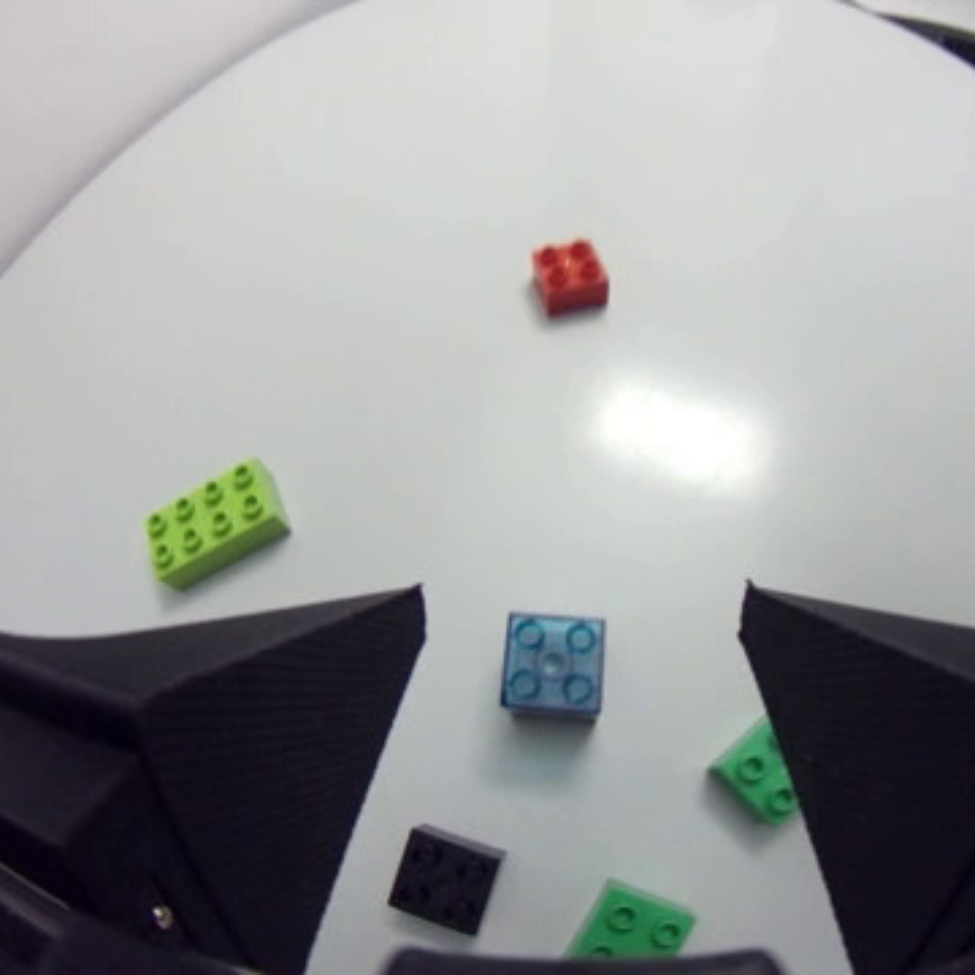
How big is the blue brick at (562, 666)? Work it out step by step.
Physical span ≈ 3.0 cm
Endpoints: (505, 662), (602, 670)
Span in the image = √((602 - 505)² + (670 - 662)²) = 97 px
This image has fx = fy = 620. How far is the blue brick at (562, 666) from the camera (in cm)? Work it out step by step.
Depth = focal length · physical span / span in the image = 620 · 3.0 / 97 = 19.2 cm
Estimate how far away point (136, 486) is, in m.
0.25
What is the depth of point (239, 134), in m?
0.41
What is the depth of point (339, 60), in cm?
47.8
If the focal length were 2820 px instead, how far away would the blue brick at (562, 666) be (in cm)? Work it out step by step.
Depth = focal length · physical span / span in the image = 2820 · 3.0 / 97 = 87.2 cm
